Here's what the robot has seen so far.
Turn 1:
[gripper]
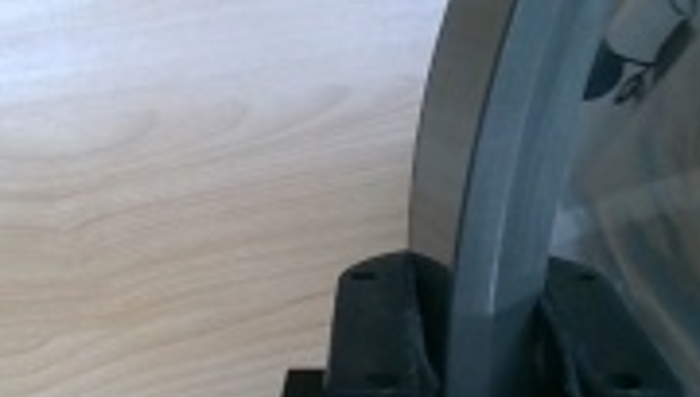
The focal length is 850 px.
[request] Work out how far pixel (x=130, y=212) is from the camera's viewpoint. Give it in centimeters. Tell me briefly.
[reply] It's about 39.9 cm away.
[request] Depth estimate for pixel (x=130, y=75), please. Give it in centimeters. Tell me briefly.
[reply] Somewhere near 40.8 cm.
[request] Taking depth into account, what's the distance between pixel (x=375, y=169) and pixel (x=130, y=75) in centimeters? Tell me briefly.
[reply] The distance is about 12.4 cm.
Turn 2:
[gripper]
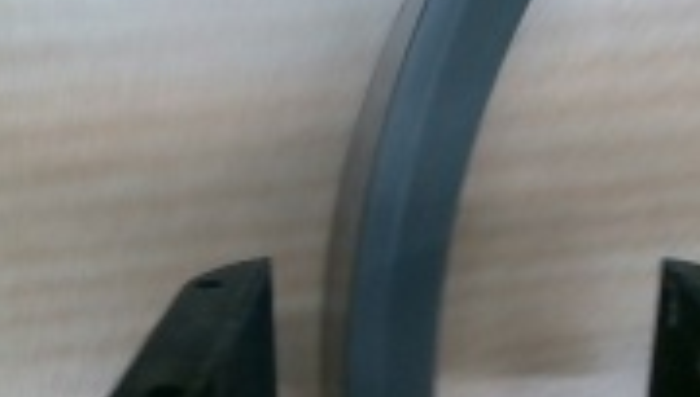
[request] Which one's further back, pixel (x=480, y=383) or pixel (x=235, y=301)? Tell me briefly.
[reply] Pixel (x=480, y=383), by depth.
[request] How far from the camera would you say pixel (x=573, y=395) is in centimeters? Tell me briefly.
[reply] Its depth is about 11.9 cm.
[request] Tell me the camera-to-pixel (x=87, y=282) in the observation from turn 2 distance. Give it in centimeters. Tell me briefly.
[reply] I'd say 11.7 cm.
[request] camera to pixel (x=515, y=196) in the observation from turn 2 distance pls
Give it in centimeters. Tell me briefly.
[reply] About 12.0 cm.
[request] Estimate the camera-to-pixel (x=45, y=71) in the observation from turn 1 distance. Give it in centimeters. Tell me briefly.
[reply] 40.2 cm.
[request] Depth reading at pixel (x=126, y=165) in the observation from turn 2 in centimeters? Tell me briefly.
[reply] It's about 11.8 cm away.
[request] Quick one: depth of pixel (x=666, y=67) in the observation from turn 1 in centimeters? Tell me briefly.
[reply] 23.0 cm, roughly.
